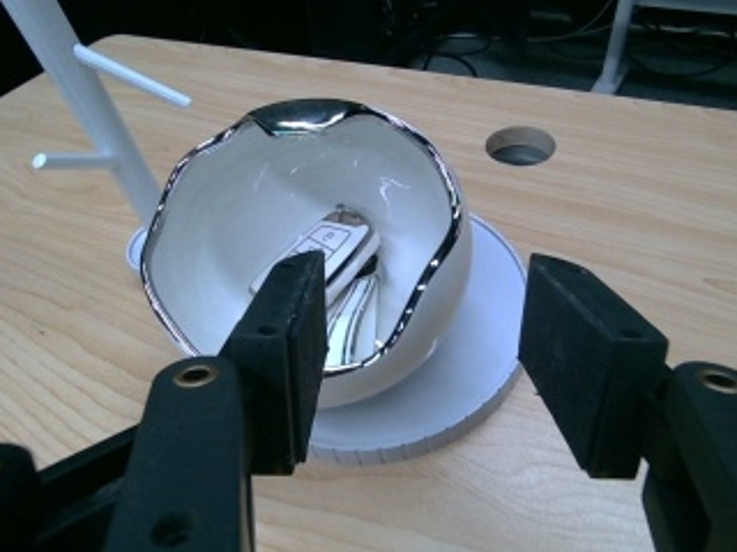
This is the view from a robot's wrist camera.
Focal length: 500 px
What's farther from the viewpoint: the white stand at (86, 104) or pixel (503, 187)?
pixel (503, 187)
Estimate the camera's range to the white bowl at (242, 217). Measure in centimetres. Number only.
25.8
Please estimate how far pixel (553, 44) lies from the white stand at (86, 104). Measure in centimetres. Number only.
183.7
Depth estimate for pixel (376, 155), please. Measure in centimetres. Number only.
23.9
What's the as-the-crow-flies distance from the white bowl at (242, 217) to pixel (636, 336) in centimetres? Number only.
21.5
